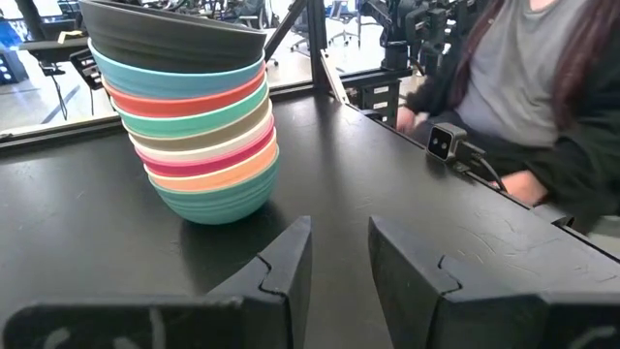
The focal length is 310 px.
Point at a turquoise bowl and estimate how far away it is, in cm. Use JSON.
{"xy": [214, 207], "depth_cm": 33.5}
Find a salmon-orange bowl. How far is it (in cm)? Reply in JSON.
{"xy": [223, 178], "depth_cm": 31.6}
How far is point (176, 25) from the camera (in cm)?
22.8
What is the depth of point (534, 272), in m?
0.286
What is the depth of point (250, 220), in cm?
37.9
